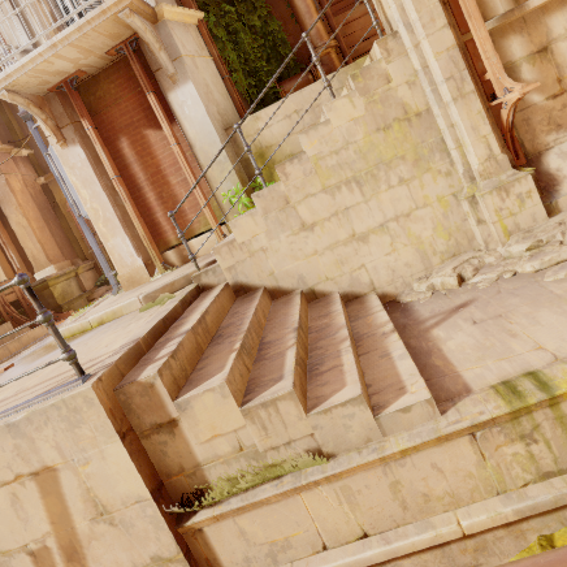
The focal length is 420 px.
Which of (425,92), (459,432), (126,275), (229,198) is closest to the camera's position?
(459,432)

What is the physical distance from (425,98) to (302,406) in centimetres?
431

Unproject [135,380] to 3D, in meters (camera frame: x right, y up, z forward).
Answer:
(-1.20, -0.76, 3.43)

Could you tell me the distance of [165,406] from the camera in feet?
11.4

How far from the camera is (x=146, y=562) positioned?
3.61m

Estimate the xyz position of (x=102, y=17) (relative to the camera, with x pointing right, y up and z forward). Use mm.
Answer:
(-3020, 4430, 6367)

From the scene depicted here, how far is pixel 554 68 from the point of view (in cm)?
527

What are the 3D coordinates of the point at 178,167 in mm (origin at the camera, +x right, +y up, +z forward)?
(-2202, 2466, 8414)

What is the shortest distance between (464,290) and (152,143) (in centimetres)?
657

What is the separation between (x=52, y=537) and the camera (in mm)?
3620

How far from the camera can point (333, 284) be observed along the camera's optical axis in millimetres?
6089

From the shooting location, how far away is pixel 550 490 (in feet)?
10.5

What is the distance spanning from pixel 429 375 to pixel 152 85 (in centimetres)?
748

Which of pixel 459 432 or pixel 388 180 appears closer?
pixel 459 432

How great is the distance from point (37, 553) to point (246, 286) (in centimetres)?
368

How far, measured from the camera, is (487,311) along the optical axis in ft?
15.0

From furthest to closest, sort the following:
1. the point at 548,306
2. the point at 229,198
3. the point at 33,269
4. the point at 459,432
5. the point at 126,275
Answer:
1. the point at 33,269
2. the point at 126,275
3. the point at 229,198
4. the point at 548,306
5. the point at 459,432

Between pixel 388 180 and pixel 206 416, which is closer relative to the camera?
pixel 206 416

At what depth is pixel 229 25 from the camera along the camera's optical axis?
28.7 ft

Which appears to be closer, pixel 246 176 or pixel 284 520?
pixel 284 520

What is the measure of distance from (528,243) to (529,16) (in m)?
2.94

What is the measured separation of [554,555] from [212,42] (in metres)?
9.15

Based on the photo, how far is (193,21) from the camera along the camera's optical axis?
7871mm
